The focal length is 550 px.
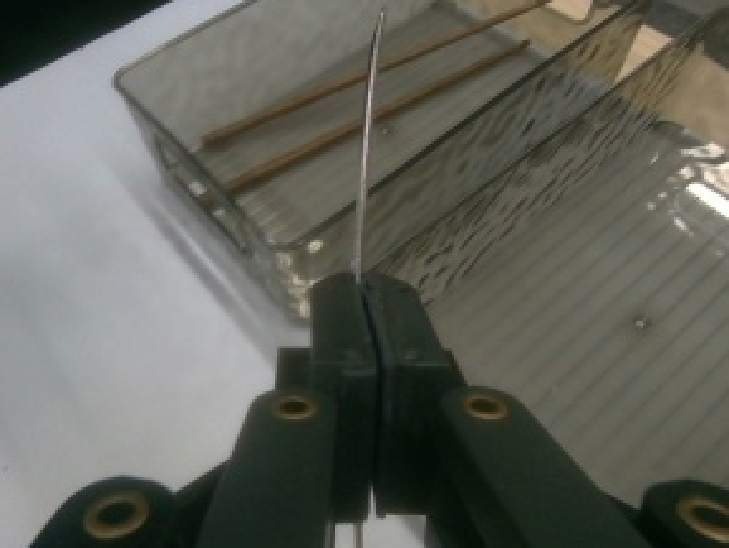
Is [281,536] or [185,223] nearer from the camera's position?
[281,536]

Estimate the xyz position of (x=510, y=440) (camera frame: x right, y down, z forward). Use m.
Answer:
(0.017, 0.020, 0.067)

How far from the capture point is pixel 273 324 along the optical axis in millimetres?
286

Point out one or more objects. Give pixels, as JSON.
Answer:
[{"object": "thin spoon handle", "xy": [369, 114]}]

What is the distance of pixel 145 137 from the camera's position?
0.957 feet

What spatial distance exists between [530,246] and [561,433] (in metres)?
0.101

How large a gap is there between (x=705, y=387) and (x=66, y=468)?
0.302 meters

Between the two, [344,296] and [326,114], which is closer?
[344,296]

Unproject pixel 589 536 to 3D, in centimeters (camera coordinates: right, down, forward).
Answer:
(2.1, 2.4, 5.2)

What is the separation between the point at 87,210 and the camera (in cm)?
32.6

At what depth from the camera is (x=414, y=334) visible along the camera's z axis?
8.7 centimetres

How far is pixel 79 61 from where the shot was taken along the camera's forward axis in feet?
1.311

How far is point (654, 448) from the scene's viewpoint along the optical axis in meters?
0.254

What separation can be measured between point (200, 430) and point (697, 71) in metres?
0.328

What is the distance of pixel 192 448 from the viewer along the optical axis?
0.252m

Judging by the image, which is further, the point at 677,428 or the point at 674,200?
the point at 674,200

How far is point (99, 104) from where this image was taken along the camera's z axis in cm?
37.4

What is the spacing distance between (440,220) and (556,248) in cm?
10.8
